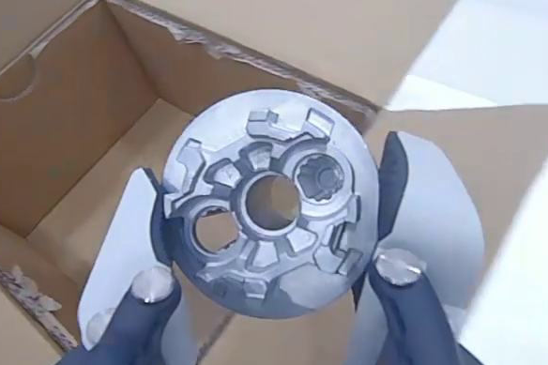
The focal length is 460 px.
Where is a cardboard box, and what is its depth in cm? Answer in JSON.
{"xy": [16, 89], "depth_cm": 40.8}
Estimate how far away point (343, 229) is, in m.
0.11
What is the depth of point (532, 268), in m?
0.39
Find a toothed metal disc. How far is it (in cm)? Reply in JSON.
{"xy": [270, 159], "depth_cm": 11.1}
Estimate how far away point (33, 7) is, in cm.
39.9
